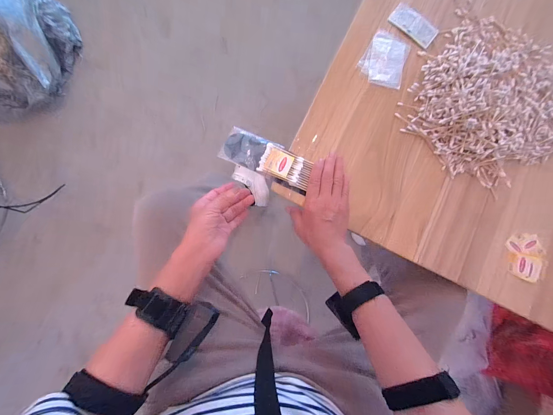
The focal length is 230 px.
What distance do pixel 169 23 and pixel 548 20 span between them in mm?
1168

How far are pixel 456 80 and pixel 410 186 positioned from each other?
22.1 cm

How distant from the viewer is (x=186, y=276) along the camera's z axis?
0.31m

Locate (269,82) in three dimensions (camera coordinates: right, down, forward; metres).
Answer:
(-0.032, -0.538, 1.001)

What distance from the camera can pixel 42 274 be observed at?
2.742ft

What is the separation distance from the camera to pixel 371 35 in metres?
0.46

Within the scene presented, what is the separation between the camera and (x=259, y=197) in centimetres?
85.9

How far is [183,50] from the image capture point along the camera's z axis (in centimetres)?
94.9

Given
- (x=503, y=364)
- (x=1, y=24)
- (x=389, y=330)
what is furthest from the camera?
(x=503, y=364)

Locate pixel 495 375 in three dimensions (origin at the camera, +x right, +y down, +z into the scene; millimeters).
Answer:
(847, 650, 898)

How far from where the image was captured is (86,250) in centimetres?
82.4

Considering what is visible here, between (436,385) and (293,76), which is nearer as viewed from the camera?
(436,385)

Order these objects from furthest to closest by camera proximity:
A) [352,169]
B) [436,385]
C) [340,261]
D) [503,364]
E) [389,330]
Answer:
[503,364]
[352,169]
[340,261]
[389,330]
[436,385]

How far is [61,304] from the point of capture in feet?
2.70

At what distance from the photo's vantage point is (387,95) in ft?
1.49

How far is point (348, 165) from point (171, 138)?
746 millimetres

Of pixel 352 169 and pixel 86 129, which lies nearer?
pixel 352 169

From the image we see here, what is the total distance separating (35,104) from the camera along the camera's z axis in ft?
2.66

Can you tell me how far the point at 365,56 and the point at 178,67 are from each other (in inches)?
31.07

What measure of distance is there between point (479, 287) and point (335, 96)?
1.480 ft

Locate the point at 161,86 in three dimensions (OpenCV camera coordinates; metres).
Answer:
(-0.444, -0.467, 0.901)

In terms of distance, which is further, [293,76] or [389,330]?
[293,76]

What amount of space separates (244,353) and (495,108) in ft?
2.02
